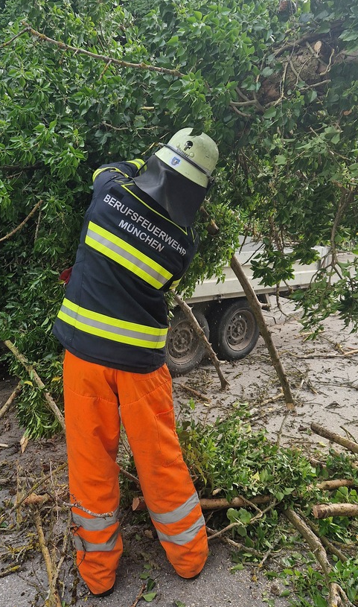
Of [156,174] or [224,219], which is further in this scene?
[224,219]

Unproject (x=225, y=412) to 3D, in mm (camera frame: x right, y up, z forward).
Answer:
(446, -1059, 5234)

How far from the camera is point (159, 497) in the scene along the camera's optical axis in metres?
2.66

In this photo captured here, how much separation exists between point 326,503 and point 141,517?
112cm

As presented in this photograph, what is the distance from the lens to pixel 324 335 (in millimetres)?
7560

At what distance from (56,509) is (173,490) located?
69cm

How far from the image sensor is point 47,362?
149 inches

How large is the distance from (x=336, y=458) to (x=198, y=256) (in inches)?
70.0

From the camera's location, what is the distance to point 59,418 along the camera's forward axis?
11.4 feet

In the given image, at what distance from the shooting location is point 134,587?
2776 millimetres

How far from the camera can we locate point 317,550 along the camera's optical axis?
2755 millimetres

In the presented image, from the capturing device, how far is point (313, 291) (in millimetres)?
2991

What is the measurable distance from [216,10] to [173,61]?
341 millimetres

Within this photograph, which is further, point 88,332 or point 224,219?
point 224,219

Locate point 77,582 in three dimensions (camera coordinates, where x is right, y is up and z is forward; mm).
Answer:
(-539, -1470, 2781)

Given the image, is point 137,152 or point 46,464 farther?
point 46,464

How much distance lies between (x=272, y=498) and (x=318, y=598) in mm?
715

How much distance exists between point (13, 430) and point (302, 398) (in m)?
2.87

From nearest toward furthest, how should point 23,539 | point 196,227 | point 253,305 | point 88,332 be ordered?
point 88,332 → point 23,539 → point 196,227 → point 253,305

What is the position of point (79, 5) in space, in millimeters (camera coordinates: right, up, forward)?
(-685, 2036, 3679)

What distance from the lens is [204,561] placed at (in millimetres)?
2804

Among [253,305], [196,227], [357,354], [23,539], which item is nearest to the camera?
[23,539]

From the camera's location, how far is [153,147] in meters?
3.14
